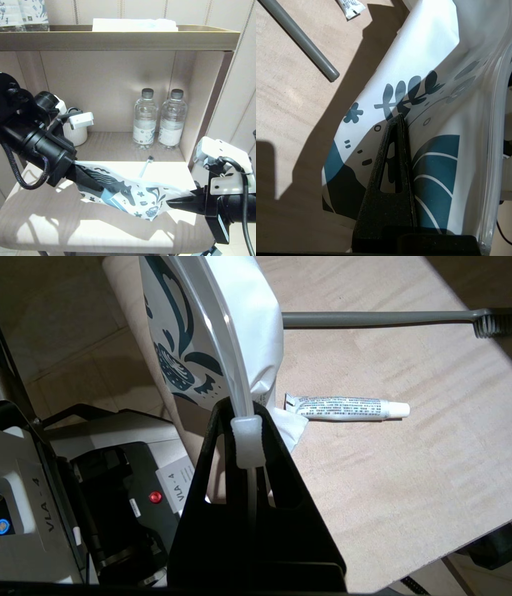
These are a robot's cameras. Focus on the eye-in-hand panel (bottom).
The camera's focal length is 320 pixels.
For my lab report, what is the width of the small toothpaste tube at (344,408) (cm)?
Best guess: 1.5 centimeters.
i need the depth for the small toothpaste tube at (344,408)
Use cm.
It's roughly 19.6 centimeters from the lens.
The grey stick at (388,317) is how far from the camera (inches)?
Roughly 8.4 inches.
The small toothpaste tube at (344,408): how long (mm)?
Somewhere around 75 millimeters.
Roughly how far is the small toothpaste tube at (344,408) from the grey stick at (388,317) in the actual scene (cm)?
Around 7.4 centimeters, point to point.
